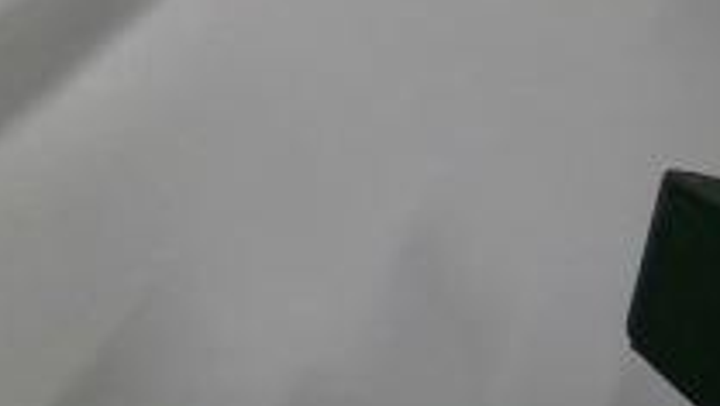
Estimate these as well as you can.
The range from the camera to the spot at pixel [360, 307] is 0.14 m.
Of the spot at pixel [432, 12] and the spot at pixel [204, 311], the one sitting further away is the spot at pixel [432, 12].
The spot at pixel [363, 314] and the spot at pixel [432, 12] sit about 0.09 m from each other.
